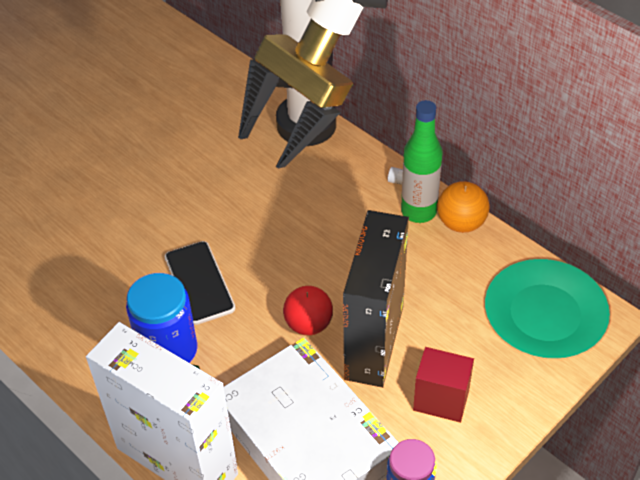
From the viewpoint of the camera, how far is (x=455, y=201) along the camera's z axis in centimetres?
170.2

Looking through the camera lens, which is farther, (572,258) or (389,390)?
(572,258)

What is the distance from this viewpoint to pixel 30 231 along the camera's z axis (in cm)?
177.7

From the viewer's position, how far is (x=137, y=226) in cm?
177.8

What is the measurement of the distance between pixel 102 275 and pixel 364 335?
1.561ft

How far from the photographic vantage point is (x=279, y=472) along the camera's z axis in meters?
1.419

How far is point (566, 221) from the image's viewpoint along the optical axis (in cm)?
196.6

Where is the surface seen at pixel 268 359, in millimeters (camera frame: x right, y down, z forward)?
(-73, 170, 1533)

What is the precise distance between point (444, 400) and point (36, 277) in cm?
67.9

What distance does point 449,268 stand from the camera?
1.707 metres

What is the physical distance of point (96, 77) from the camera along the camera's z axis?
201.5 centimetres

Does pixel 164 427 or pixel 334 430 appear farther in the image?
pixel 334 430

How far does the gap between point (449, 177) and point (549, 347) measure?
2.062 feet

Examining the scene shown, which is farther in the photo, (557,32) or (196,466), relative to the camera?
(557,32)

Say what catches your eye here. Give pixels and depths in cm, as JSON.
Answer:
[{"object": "plate", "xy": [547, 308], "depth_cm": 164.7}, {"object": "bottle", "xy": [422, 167], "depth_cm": 166.6}]

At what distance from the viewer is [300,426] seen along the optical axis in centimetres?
146.3

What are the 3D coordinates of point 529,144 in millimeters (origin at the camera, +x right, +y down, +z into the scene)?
(371, -169, 1915)

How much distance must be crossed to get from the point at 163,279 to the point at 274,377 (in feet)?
0.688
